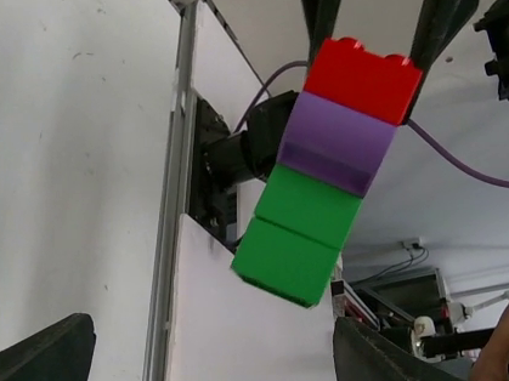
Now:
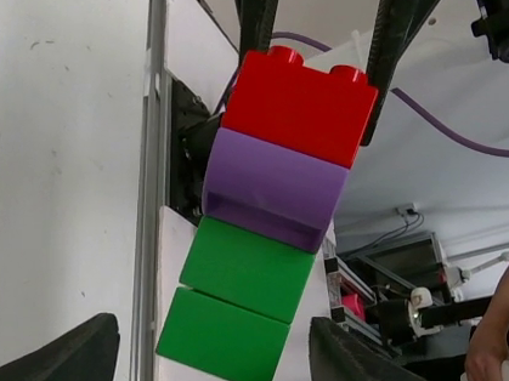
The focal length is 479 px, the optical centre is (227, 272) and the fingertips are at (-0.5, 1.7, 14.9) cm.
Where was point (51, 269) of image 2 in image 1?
[79, 262]
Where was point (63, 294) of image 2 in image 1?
[89, 285]
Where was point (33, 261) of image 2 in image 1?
[64, 252]
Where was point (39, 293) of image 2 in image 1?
[67, 282]
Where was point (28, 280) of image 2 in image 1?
[58, 269]
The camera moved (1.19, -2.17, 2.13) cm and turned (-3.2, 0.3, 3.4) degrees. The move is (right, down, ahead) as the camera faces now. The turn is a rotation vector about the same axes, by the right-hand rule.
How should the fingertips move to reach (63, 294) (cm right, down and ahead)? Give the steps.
Match in image 1: (89, 285)
Lens distortion: small
Corrected for the turn = (89, 285) rotated by (3.2, -0.3, -3.4) degrees = (87, 267)
Disparity in y = 267 - 294 = -27 px
Pixels from centre = 267 - 272 = -5 px
Depth = (focal length * move down - pixels from centre * move ahead) / disparity = (479 * (-2.17) - (-5) * 2.13) / (-27) = (-1039.43 - (-10.65)) / (-27) = -1028.78 / (-27) = 38.1 cm
Right of the camera = (x - centre x) * depth / focal length = (63 - 227) * 38.1 / 479 = -13.0 cm
Down from the camera = (y - centre y) * depth / focal length = (294 - 272) * 38.1 / 479 = 1.7 cm
Offset = (right, down, depth) - fingertips = (-13.0, 1.7, 38.1) - (-0.5, 1.7, 14.9) = (-12.5, 0.0, 23.2) cm
Would closing now pinch that exact spot? no
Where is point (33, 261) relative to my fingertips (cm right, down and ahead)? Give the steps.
Match in image 1: (64, 252)
Lens distortion: small
Corrected for the turn = (64, 252) rotated by (3.2, -0.3, -3.4) degrees = (59, 235)
Disparity in x = 59 - 33 = 26 px
Pixels from centre = 59 - 227 = -168 px
Depth = (focal length * move right - pixels from centre * move ahead) / disparity = (479 * 1.19 - (-168) * 2.13) / 26 = (570.01 - (-357.84)) / 26 = 927.85 / 26 = 35.7 cm
Right of the camera: about -14.6 cm
Down from the camera: about -0.9 cm
Offset = (right, down, depth) - fingertips = (-14.6, -0.9, 35.7) - (-0.5, 1.7, 14.9) = (-14.1, -2.6, 20.8) cm
Would closing now pinch that exact spot? no
